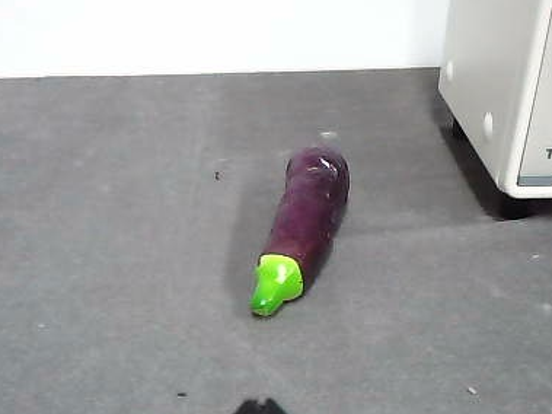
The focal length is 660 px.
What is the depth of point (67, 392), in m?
0.31
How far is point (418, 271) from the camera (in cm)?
38.9
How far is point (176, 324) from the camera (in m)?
0.35
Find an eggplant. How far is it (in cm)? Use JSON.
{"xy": [313, 200], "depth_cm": 40.1}
